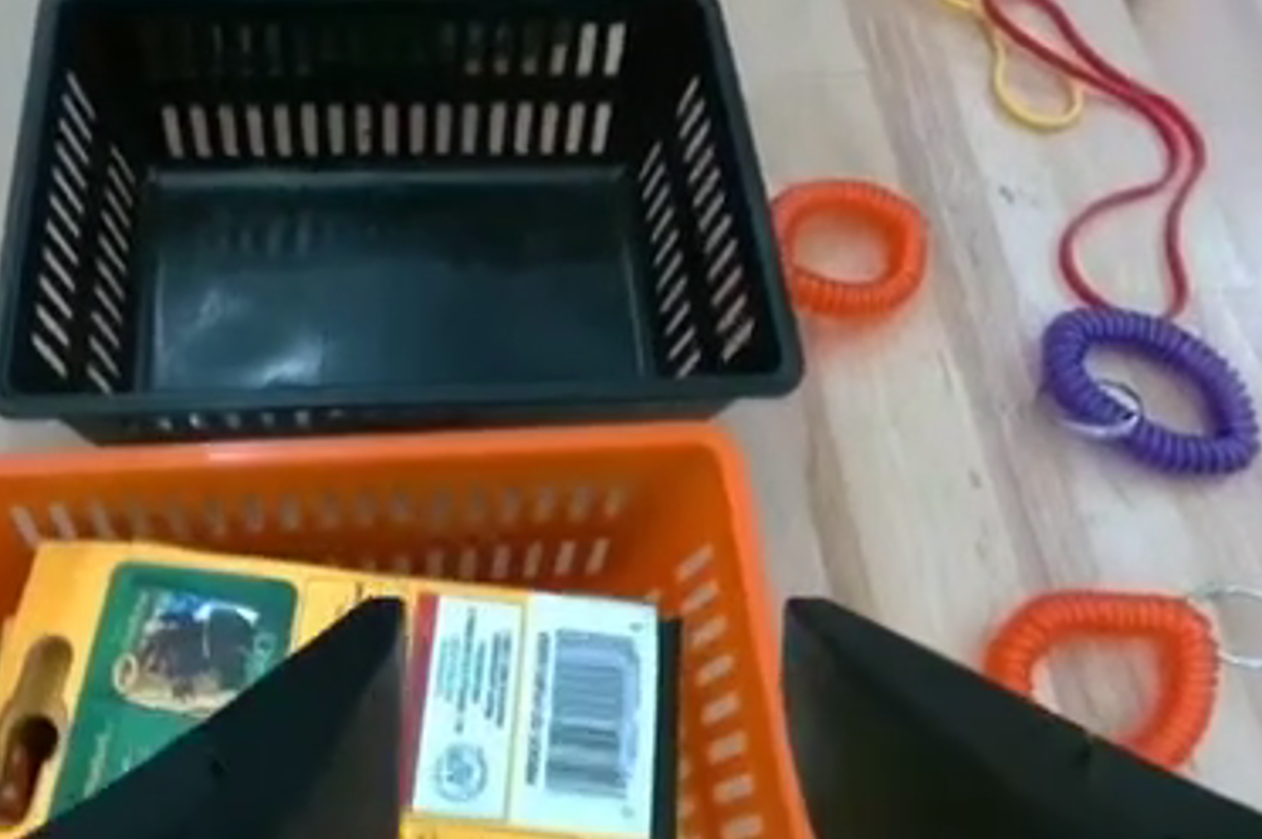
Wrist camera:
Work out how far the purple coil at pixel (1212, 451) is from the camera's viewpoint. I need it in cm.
Around 26.6 cm.

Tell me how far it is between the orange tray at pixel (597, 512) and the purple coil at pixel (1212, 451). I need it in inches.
About 6.5 in.

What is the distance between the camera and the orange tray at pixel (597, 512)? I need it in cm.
Maybe 21.2 cm.

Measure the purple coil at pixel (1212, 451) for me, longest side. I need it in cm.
Roughly 5.8 cm at its longest.

